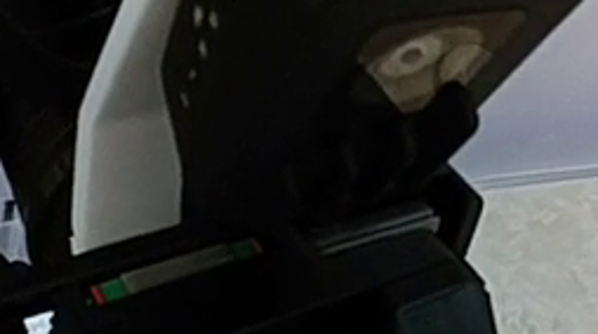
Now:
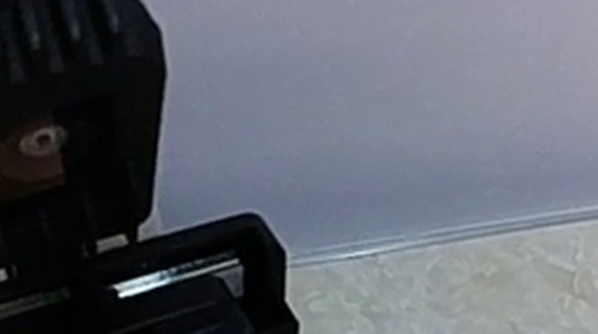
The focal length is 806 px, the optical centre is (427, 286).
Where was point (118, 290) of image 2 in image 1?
moved
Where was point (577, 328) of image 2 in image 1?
out of view
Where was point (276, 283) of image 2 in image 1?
moved
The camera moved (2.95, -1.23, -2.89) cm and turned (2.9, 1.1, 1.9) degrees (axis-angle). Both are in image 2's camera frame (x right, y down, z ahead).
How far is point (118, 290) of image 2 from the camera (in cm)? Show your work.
In image 1: it moved, so can't triangulate
Depth by eye ≈ 15.9 cm
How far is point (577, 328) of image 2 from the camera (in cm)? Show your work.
In image 1: out of view, so can't triangulate
Depth by eye ≈ 61.7 cm
